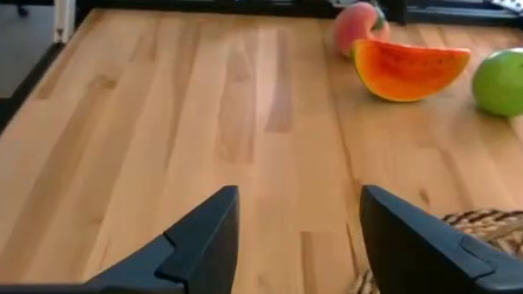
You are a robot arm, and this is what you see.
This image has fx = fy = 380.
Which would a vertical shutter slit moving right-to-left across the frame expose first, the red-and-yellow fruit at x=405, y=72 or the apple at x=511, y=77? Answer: the apple
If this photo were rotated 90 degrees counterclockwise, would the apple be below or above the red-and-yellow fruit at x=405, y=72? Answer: above
